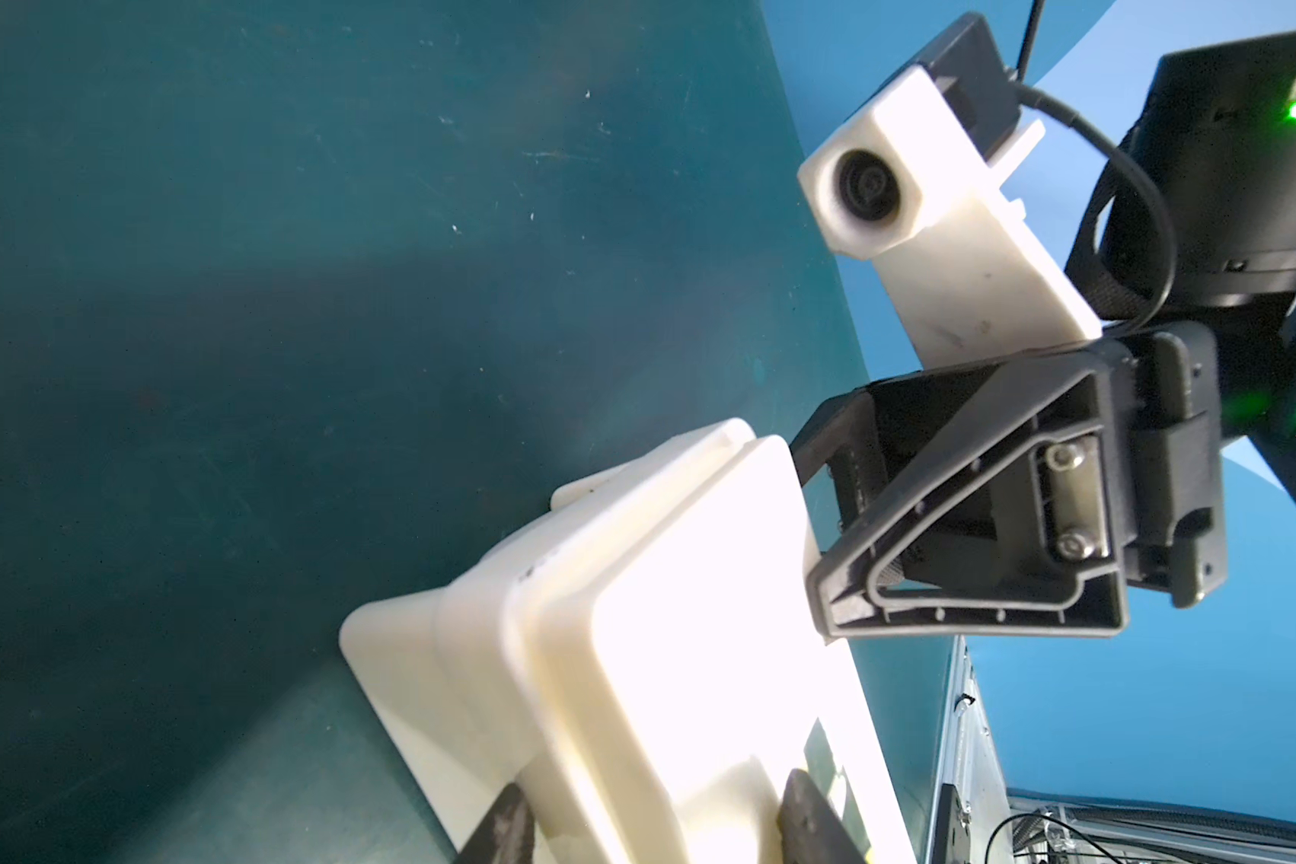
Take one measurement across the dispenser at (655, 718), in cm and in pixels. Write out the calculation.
Physical span ≈ 10.9 cm
Edge pixels: (422, 790), (851, 659)
Span in pixels = sqrt((851 - 422)^2 + (790 - 659)^2) = 449 px
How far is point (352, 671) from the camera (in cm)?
11.6
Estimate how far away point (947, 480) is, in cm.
12.5
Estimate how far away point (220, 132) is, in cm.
11.2
